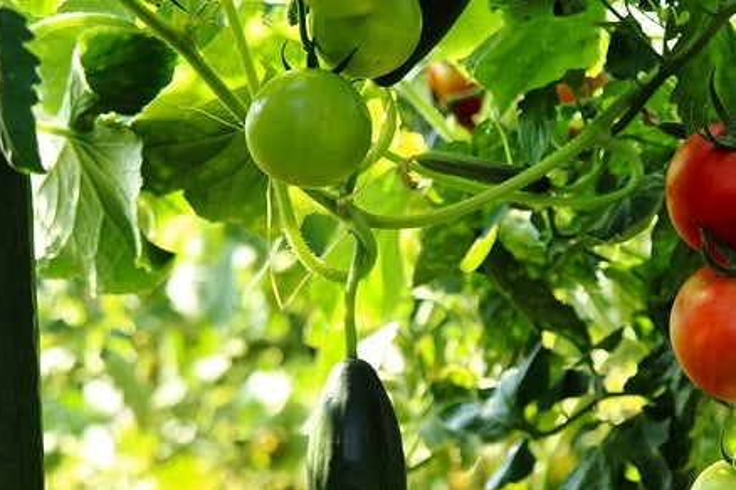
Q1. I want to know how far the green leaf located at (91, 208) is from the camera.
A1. The green leaf located at (91, 208) lies at roughly 126.2 cm from the camera.

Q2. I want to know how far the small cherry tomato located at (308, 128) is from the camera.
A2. The small cherry tomato located at (308, 128) lies at roughly 99.4 cm from the camera.

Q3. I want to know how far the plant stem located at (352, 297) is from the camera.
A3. The plant stem located at (352, 297) lies at roughly 109.0 cm from the camera.

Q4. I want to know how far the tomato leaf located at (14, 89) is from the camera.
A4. The tomato leaf located at (14, 89) lies at roughly 91.2 cm from the camera.

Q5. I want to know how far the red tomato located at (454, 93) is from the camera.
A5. The red tomato located at (454, 93) lies at roughly 156.1 cm from the camera.

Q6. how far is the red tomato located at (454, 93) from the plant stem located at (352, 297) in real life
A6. In the real scene, the plant stem located at (352, 297) and the red tomato located at (454, 93) are separated by 50.2 cm, point to point.

